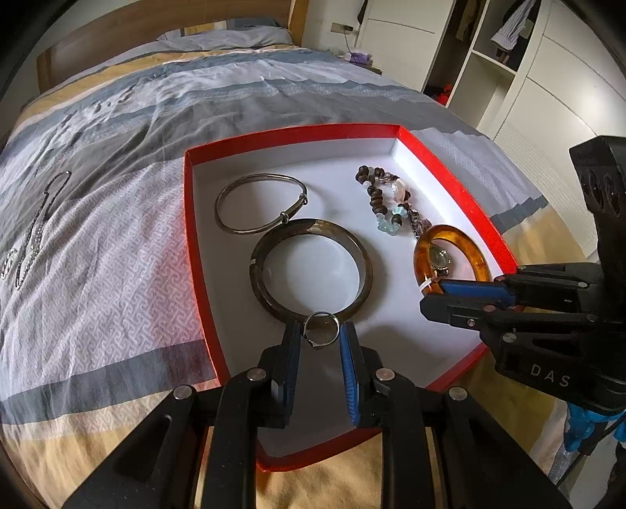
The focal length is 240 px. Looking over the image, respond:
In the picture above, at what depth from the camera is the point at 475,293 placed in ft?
0.425

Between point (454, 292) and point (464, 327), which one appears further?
point (454, 292)

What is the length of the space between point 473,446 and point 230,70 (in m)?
0.721

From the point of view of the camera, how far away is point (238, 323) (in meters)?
0.124

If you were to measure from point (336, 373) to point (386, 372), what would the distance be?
0.164 ft

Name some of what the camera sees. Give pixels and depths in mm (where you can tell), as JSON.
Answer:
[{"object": "red box", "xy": [439, 168], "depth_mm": 187}, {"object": "small watch", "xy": [439, 260], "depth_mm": 167}, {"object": "wooden headboard", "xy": [156, 27]}, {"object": "beaded bracelet", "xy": [381, 199]}, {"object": "silver chain necklace", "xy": [31, 239]}, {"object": "dark brown bangle", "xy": [363, 282]}]

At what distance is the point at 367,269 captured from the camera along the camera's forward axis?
151 millimetres

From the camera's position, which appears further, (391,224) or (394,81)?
(394,81)

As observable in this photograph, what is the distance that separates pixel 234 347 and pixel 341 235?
0.326 feet

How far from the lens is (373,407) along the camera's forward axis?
67 mm

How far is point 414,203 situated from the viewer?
20.4 centimetres

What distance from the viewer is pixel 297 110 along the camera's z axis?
28.0 cm

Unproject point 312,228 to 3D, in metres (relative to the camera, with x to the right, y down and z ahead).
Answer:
(-0.004, -0.026, 0.165)

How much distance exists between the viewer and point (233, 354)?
0.115 m

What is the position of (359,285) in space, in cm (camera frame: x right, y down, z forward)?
(2.6, 1.2, 15.0)

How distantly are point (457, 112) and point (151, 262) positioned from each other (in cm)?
168.4

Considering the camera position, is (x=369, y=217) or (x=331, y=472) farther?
(x=369, y=217)

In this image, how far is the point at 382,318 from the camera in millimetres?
143
